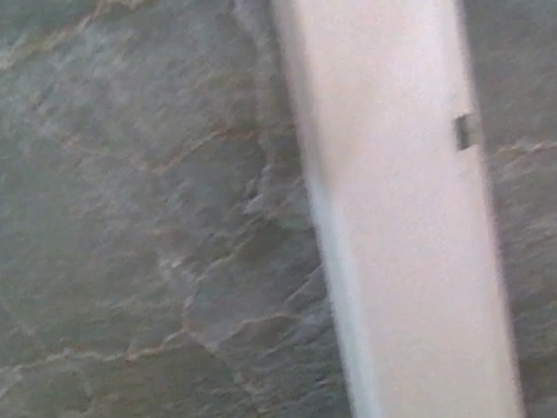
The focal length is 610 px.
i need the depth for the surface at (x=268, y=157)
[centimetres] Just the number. 10.2
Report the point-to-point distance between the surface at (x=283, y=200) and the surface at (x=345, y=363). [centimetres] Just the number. 3.0
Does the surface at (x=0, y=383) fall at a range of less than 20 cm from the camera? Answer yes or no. Yes.
